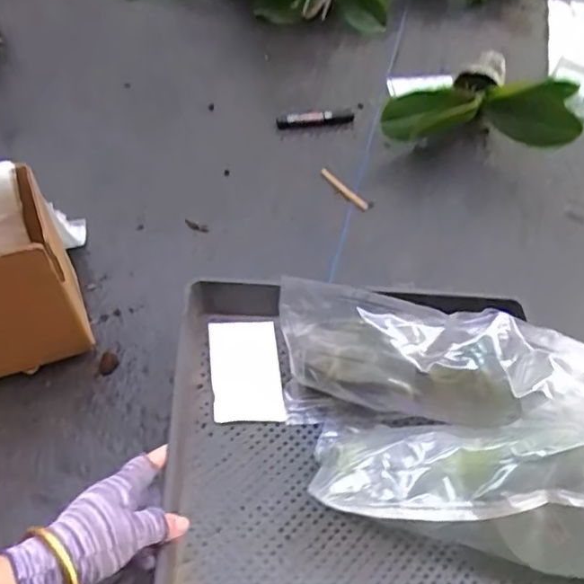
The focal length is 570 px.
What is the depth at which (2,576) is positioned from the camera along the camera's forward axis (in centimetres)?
37.2

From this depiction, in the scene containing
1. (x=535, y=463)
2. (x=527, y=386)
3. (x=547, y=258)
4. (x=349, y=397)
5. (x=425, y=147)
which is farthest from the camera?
(x=425, y=147)

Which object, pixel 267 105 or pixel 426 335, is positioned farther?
pixel 267 105

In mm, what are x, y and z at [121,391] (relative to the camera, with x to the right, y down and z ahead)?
(-196, 115, 660)

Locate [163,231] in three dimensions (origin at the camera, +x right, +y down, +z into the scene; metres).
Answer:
(-0.173, -0.082, 0.777)

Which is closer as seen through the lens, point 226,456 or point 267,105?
point 226,456

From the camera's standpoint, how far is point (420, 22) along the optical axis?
102.7cm

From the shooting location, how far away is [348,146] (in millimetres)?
911

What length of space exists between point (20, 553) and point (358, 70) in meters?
0.853

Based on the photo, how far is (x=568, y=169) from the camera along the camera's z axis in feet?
2.798

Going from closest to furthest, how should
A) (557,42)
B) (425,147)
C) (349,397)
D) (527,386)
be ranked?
(527,386), (349,397), (425,147), (557,42)

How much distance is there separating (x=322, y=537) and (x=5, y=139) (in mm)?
785

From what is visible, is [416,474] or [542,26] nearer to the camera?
[416,474]

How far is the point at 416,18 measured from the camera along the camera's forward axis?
1036mm

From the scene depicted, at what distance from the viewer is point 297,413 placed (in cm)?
61.6

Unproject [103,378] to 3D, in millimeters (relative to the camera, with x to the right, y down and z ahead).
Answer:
(-220, 102, 670)

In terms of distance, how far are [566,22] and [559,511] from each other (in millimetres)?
926

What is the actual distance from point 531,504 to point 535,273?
1.242ft

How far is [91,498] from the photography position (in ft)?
1.447

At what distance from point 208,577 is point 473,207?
599 millimetres

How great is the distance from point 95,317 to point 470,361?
17.89 inches

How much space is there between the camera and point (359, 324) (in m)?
0.609

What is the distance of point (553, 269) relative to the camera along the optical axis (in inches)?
30.55
